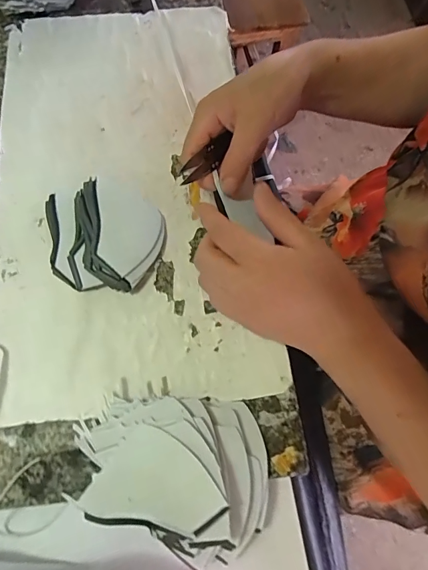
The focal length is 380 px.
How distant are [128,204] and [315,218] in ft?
0.78

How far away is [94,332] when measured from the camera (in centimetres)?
32.5

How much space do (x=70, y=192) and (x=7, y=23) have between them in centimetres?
24.8

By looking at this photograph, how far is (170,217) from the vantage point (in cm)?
35.4

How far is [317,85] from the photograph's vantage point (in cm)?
31.4

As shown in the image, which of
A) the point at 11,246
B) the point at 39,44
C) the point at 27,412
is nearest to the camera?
the point at 27,412

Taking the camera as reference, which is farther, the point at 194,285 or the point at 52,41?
the point at 52,41

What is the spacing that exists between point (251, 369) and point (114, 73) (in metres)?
0.34

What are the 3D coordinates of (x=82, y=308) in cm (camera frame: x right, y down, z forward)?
(-11.6, 1.8, 32.8)

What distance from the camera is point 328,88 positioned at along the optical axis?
0.32m

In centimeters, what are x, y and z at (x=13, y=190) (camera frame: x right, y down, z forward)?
(-19.6, -9.4, 35.0)

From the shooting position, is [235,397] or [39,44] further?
[39,44]

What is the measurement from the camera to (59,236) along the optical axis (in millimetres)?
338

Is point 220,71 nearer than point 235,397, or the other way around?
point 235,397

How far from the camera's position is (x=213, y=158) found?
310 millimetres

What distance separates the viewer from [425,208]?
31.5cm

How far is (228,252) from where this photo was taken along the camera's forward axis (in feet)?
0.93

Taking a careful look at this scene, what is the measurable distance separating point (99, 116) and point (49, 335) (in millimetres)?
227

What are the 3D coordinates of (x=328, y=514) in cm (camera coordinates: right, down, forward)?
(11.4, 23.0, 42.5)

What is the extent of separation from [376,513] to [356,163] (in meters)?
1.08

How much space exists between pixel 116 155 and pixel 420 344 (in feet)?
1.04

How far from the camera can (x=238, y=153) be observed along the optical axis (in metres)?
0.30

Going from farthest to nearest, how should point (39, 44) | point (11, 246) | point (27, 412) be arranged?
point (39, 44) > point (11, 246) > point (27, 412)
